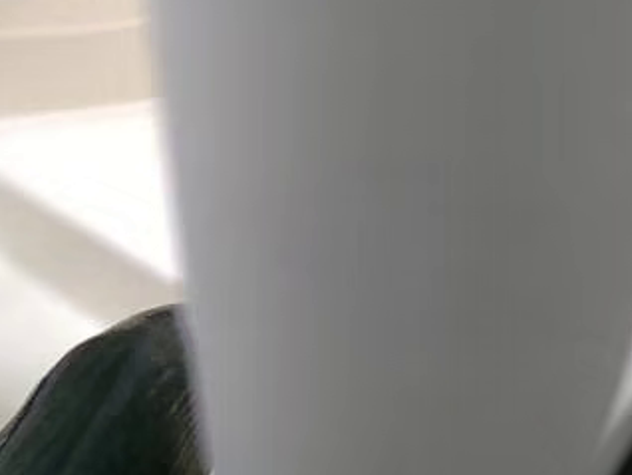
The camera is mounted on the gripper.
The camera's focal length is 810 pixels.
Question: camera to the spot at (316,474) distance pls
A: 65 mm
B: 127 mm
Answer: A: 65 mm

Question: I'd like the distance from the camera to the spot at (326,452).
A: 506 mm
B: 127 mm
C: 64 mm
D: 254 mm
Answer: C: 64 mm

Question: How far off is the spot at (477,446) from whoever took this picture?
A: 88 mm
B: 42 mm
C: 61 mm
D: 127 mm
Answer: C: 61 mm

Question: Is the spot at (307,460) more distant from the camera than 40 mm?
A: No
B: Yes
Answer: B: Yes

Question: What's the camera depth reading for the spot at (404,426)?
A: 110 mm
B: 32 mm
C: 204 mm
D: 60 mm
Answer: D: 60 mm

